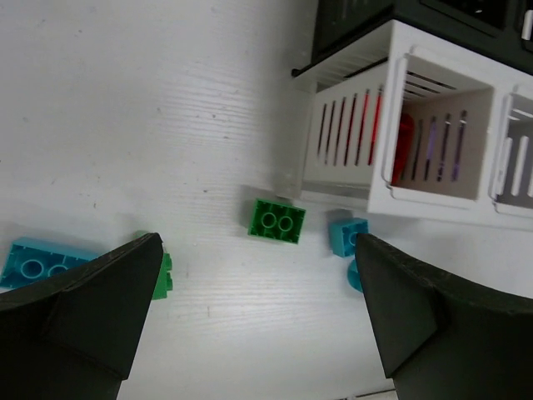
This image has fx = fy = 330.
Is the green brick at 276,221 right of the gripper or left of it? right
Is the green brick at 276,221 beyond where the jaws end up after a 4 cm advance along their pointing direction? Reply YES or NO. YES
